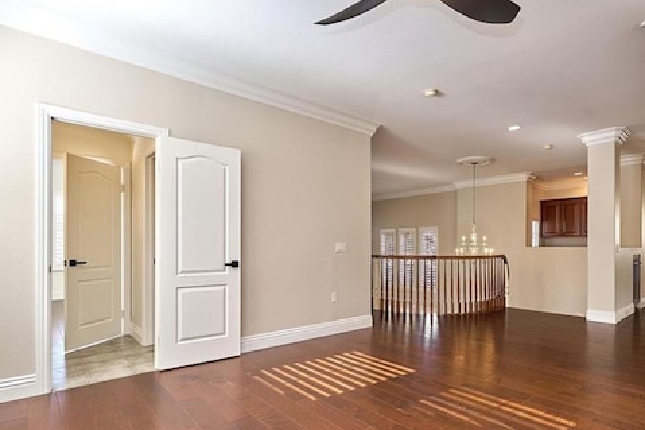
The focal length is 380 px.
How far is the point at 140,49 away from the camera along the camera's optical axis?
349 centimetres

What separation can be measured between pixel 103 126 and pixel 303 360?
2757 millimetres

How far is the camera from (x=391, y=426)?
225 cm

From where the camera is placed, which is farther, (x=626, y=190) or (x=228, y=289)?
(x=626, y=190)

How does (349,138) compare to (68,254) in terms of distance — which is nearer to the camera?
(68,254)

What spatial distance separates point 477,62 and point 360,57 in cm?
108

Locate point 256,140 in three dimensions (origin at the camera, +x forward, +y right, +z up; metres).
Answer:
(4.28, -0.71, 0.80)

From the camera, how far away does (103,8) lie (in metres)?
2.97

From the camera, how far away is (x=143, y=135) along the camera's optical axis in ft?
11.8

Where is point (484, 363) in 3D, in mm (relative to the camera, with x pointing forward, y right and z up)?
(3471, 1589, -1452)

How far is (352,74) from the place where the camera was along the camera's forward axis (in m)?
3.85

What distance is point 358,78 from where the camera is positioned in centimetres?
393

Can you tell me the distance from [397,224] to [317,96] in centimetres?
817

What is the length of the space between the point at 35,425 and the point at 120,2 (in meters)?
2.88

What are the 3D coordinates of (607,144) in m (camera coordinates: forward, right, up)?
(5.31, 4.22, 1.03)

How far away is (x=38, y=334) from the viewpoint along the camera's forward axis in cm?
298

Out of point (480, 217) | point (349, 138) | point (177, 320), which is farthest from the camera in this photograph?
point (480, 217)

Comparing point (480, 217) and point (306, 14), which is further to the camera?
point (480, 217)

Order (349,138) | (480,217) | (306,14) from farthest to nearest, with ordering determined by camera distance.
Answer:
(480,217)
(349,138)
(306,14)

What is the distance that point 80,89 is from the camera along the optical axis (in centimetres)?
330

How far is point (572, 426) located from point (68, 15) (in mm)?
4546

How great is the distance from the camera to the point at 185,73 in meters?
3.80

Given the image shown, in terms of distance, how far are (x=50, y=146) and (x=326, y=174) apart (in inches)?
108
